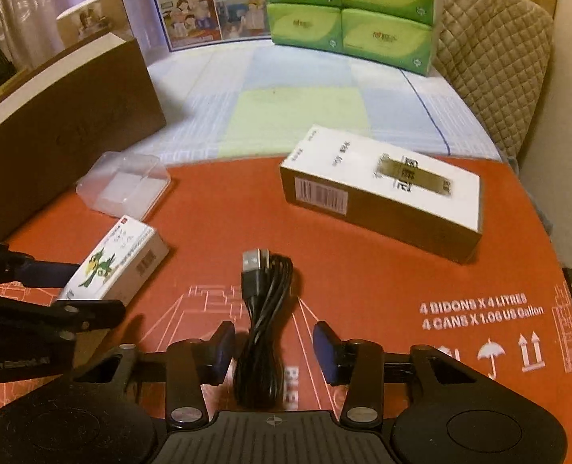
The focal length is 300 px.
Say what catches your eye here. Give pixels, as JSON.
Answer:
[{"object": "coiled black USB cable", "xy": [263, 332]}]

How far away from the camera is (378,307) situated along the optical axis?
0.568 feet

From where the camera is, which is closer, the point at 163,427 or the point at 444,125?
the point at 163,427

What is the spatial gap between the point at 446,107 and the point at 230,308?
33.2 cm

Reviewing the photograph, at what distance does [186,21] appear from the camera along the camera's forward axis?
44.2 centimetres

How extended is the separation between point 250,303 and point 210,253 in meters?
0.073

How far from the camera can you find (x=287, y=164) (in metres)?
0.205

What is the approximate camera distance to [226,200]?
238 mm

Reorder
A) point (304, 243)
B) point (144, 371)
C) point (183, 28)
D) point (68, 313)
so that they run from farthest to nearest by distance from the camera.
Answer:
1. point (183, 28)
2. point (304, 243)
3. point (68, 313)
4. point (144, 371)

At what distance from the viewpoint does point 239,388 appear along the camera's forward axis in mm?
124

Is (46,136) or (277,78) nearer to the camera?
(46,136)

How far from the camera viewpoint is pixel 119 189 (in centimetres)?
25.8

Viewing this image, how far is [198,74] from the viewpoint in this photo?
0.401m

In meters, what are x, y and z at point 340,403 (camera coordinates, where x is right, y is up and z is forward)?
(0.030, -0.092, 0.141)

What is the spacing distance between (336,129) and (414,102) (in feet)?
0.396

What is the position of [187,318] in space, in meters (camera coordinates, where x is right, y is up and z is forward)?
(-0.063, -0.055, 0.178)

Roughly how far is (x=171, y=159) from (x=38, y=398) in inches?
10.24

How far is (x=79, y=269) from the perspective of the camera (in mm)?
173
